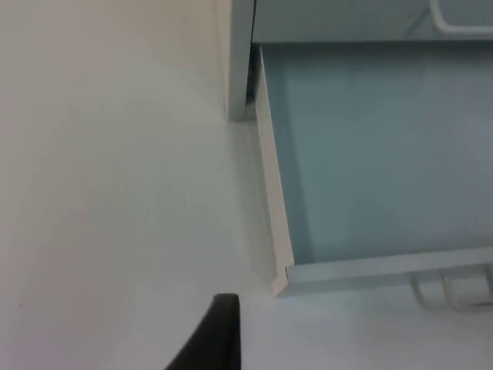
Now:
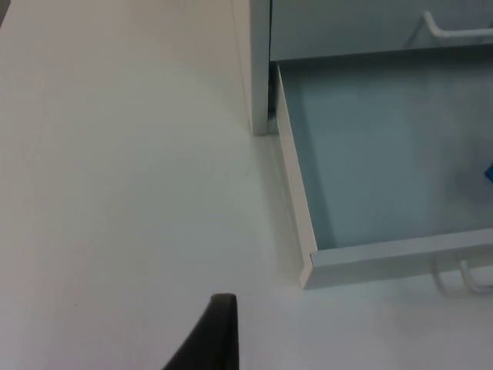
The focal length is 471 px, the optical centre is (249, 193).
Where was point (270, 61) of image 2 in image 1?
[252, 42]
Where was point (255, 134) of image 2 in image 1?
[231, 120]
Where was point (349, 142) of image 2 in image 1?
[332, 135]
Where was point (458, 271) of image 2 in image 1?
[440, 284]
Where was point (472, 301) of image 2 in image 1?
[451, 315]
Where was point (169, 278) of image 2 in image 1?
[128, 280]
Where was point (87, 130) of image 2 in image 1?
[42, 104]
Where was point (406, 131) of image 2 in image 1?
[394, 126]
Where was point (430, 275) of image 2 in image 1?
[409, 286]
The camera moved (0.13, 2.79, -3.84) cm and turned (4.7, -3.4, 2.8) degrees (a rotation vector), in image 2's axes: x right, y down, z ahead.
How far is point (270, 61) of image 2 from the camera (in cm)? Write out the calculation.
Match in image 1: (252, 42)
Lens distortion: small
With the camera's turn undone = (252, 42) rotated by (-4.7, 3.4, -2.8) degrees = (273, 83)
Disparity in y = 83 - 61 = 22 px
Pixels from centre = 83 - 193 = -110 px
Depth = (focal length · move down - pixels from centre · move ahead) / disparity = (471 · 2.79 - (-110) · (-3.84)) / 22 = (1314.09 - 422.4) / 22 = 891.69 / 22 = 40.5 cm
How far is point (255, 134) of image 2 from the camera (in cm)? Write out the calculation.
Match in image 1: (231, 120)
Lens distortion: small
With the camera's turn undone = (231, 120) rotated by (-4.7, 3.4, -2.8) degrees = (256, 159)
Disparity in y = 159 - 134 = 25 px
Pixels from centre = 159 - 193 = -34 px
Depth = (focal length · move down - pixels from centre · move ahead) / disparity = (471 · 2.79 - (-34) · (-3.84)) / 25 = (1314.09 - 130.56) / 25 = 1183.53 / 25 = 47.3 cm
